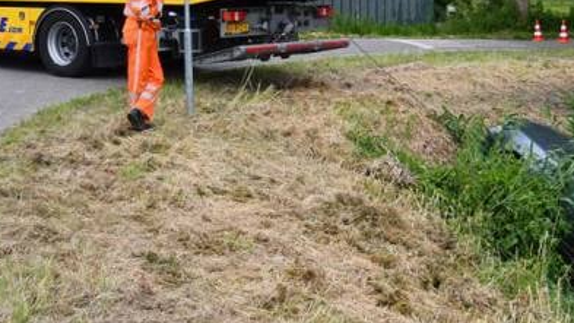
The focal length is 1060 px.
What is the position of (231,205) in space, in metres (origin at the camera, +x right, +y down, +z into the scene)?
(-0.37, 0.29, 7.09)

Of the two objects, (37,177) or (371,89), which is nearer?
(37,177)

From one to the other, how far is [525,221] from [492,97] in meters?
5.71

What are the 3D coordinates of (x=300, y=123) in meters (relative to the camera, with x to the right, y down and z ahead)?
(0.12, -0.35, 9.74)

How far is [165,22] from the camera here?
1147 cm

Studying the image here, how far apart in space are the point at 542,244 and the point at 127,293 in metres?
3.19

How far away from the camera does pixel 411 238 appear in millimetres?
7122

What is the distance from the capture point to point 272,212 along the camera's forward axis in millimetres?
7068

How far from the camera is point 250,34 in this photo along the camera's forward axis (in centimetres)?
1144

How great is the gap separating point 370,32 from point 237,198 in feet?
69.9

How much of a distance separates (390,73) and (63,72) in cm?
410

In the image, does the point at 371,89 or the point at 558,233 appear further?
the point at 371,89

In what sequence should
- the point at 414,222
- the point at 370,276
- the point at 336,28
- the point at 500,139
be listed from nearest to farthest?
1. the point at 370,276
2. the point at 414,222
3. the point at 500,139
4. the point at 336,28

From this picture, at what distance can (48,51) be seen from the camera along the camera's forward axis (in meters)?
13.2

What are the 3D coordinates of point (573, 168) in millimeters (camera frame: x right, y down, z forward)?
(2152, 56, 7861)

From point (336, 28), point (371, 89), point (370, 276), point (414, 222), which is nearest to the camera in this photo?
point (370, 276)

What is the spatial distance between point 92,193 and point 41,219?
75cm

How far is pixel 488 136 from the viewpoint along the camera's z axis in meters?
9.38

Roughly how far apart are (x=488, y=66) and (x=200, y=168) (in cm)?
817

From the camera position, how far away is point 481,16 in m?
29.1

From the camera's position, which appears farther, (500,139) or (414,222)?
(500,139)

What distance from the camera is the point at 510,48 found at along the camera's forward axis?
20.3m

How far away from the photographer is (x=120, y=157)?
811 cm
